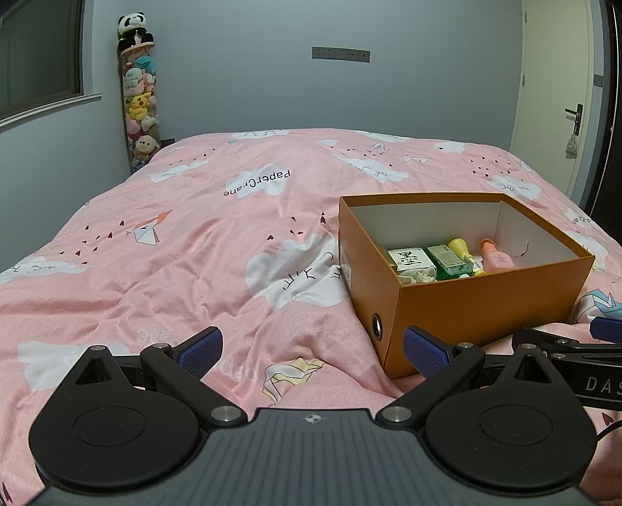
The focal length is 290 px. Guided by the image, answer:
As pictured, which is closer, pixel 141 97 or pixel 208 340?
pixel 208 340

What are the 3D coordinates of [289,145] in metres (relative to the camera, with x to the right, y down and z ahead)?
(-0.064, -0.322, 0.774)

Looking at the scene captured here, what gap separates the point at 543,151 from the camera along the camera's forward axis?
1.749 m

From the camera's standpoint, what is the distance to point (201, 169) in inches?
29.18

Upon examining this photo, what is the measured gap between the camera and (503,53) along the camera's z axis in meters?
1.644

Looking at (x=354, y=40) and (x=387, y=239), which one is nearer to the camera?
(x=387, y=239)

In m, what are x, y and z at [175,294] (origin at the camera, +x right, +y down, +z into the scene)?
(-0.187, 0.047, 0.363)

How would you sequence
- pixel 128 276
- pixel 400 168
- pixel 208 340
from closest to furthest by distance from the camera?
pixel 208 340
pixel 128 276
pixel 400 168

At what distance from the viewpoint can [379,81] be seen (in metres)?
1.875

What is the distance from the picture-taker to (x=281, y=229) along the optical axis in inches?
18.68

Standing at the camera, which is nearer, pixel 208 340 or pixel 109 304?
pixel 208 340

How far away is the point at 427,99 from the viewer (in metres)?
1.950

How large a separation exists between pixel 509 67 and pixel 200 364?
300.7 centimetres

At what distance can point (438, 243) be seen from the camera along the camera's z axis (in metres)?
0.447

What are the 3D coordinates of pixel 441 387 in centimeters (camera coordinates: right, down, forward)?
(3.6, 3.5, 6.9)

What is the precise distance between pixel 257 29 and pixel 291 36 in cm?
25.3

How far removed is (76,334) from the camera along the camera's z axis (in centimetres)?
26.0

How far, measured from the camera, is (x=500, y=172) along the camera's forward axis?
3.011 feet

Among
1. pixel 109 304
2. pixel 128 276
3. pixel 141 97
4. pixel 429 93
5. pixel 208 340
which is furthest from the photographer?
pixel 429 93

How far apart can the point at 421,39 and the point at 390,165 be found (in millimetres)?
1700

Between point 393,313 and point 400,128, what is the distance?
2263mm

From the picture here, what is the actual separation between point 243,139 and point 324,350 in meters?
1.110

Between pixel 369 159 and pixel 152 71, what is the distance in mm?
1837
